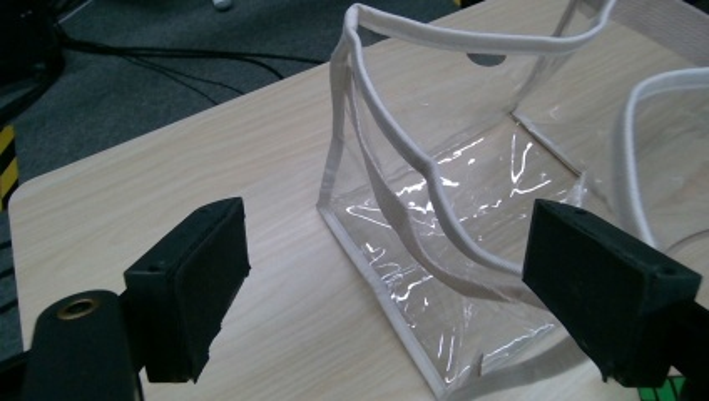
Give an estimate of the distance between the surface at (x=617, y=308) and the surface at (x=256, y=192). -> approximately 12.9 in
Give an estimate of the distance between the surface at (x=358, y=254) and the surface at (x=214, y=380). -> approximately 6.0 in
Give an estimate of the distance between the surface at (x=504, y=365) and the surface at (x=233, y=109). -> approximately 14.6 in
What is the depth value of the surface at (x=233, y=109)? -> approximately 16.3 in
